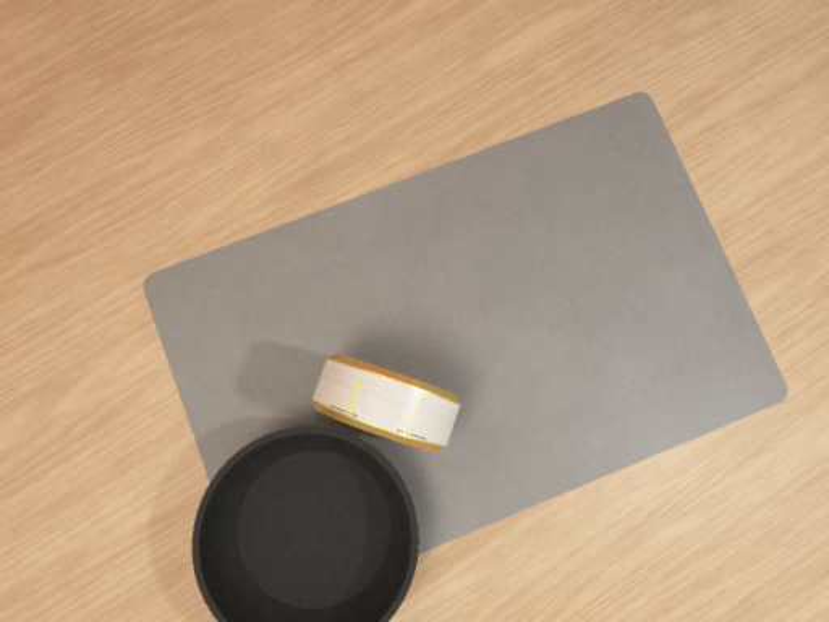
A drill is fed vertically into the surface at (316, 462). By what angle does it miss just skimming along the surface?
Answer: 90°
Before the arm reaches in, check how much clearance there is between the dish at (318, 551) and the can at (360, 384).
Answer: 0.8 cm
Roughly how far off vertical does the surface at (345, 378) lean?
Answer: 53°
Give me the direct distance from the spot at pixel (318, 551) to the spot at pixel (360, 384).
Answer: 13.6 cm
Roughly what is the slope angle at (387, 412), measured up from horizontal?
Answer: 4°
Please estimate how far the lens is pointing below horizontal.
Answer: 82°
